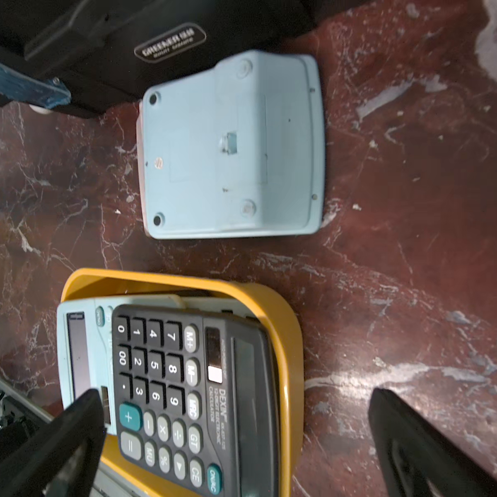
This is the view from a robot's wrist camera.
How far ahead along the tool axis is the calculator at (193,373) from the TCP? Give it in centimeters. 7.1
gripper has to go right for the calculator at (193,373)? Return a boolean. false
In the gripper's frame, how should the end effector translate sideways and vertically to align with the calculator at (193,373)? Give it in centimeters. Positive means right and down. -2.9, 7.1
